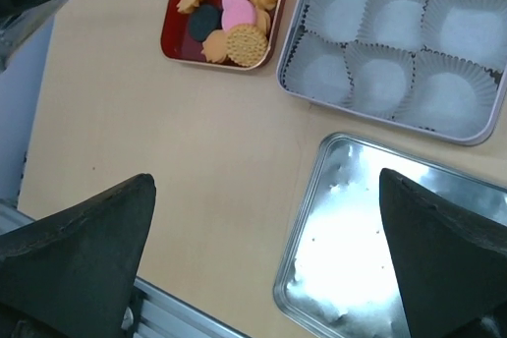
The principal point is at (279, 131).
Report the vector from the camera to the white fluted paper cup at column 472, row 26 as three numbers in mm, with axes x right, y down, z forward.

(161, -88, 321)

